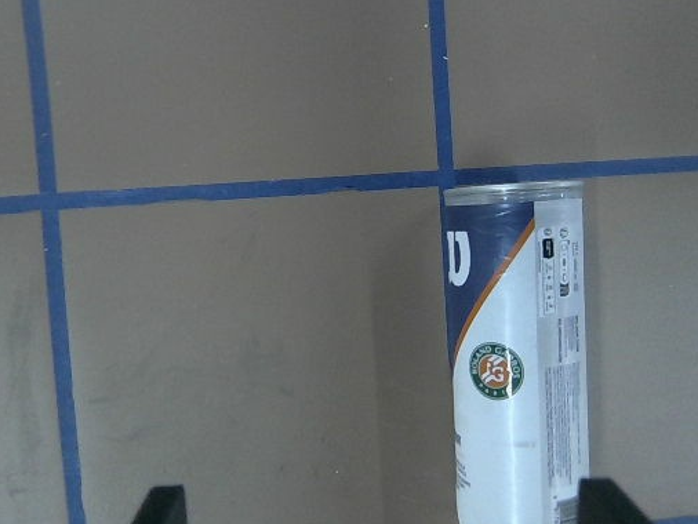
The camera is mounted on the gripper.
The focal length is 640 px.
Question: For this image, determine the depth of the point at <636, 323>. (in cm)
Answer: 41.8

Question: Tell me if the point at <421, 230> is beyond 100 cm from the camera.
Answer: No

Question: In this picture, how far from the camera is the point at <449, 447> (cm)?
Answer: 40.8

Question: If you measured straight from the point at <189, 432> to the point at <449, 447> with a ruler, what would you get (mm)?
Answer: 162

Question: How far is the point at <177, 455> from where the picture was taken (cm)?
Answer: 38.4

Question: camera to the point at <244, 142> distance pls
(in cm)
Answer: 37.7

